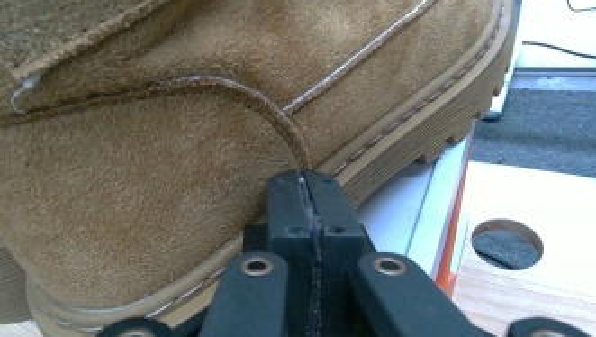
- From the camera's point of view, which is nearer: point <310, 170> or point <589, 35>? Tell me briefly.
- Point <310, 170> is the nearer one.
- What depth would a depth sensor at the camera report for point <247, 269>? Tell me briefly.
- Maybe 2.8 inches.
- Tell me the distance from the viewpoint to point <380, 36>. Tell me briefly.
- Maybe 5.4 inches.
- What's the z-distance of point <566, 121> from the camera? Tell me briefly.
- Roughly 50.4 inches from the viewpoint.
- i need the depth for point <449, 130>
Tell me briefly.
- The depth is 6.7 inches.
- Can you tell how far point <384, 35> is from the camera? Tell me briefly.
- Somewhere near 5.5 inches.
- Estimate the distance that separates point <380, 36> and point <589, 35>. Tell me briefly.
- ~72.1 inches
